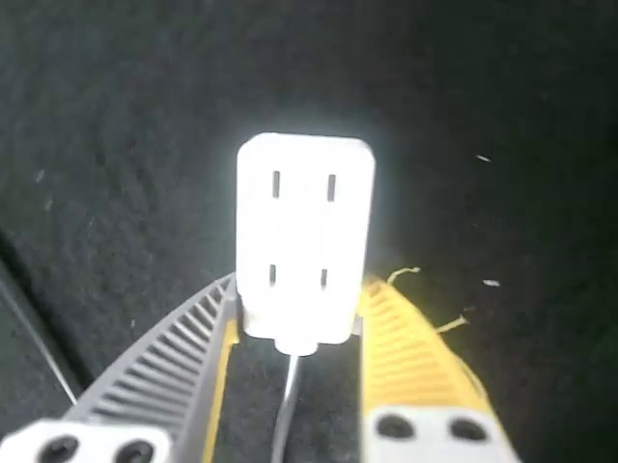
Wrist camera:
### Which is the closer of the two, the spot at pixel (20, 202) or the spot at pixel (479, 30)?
the spot at pixel (479, 30)

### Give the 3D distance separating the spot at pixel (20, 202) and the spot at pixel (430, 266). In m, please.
~0.114 m

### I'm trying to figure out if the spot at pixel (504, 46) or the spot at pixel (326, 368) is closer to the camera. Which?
the spot at pixel (504, 46)

